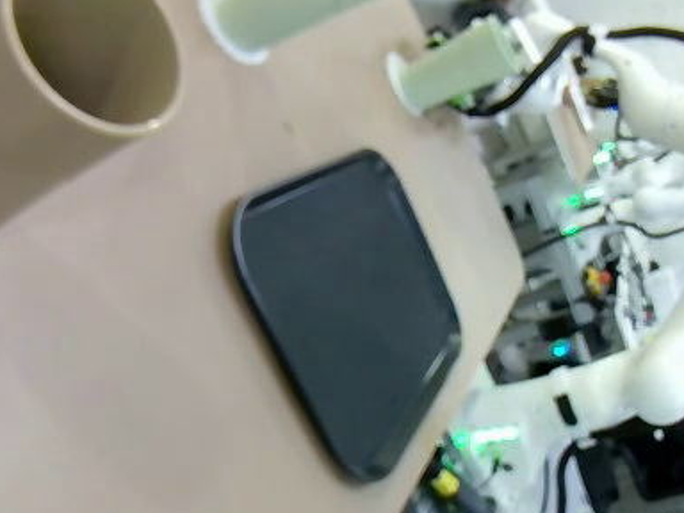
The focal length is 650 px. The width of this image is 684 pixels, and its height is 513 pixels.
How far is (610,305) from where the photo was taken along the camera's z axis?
2380mm

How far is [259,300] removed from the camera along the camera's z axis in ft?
1.590

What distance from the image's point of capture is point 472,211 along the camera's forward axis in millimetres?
999

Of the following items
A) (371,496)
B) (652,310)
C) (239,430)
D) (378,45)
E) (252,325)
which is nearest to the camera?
(239,430)

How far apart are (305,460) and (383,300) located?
22.8 cm

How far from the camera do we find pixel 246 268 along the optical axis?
484 millimetres

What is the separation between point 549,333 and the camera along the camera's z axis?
2.508m

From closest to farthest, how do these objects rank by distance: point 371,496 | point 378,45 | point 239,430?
point 239,430 < point 371,496 < point 378,45

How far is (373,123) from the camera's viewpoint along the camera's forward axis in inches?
31.11

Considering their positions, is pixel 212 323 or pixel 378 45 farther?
pixel 378 45

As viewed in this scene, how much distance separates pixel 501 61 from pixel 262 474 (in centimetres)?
63.9

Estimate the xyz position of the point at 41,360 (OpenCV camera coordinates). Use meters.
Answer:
(-0.165, 0.052, 0.328)

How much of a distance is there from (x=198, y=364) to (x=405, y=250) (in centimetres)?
37.0

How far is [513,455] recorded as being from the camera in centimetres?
102.6

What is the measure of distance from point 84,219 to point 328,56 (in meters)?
0.450

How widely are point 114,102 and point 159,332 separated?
181 millimetres

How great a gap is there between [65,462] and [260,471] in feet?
0.519

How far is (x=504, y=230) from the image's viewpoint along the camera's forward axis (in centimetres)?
111.9

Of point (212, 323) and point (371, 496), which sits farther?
point (371, 496)

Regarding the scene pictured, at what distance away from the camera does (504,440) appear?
3.307ft

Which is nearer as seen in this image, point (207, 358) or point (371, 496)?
point (207, 358)

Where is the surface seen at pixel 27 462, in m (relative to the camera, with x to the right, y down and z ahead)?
(-0.164, 0.100, 0.297)

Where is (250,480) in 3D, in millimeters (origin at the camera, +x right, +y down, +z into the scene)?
(-65, 150, 423)
